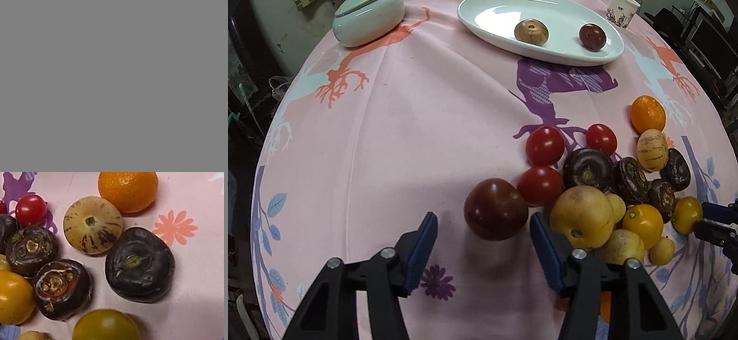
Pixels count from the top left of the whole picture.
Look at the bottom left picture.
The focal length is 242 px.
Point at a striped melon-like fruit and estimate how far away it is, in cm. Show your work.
Position in the image: (92, 226)
Endpoints: (75, 248), (109, 202)
Span in the image = √((109 - 75)² + (248 - 202)²) = 57 px
Actual span ≈ 4.0 cm
Distance = focal length × actual span / span in the image = 242 × 4.0 / 57 = 17.0 cm
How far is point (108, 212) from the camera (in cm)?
15.9
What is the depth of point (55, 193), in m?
0.217
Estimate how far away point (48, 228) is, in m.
0.185
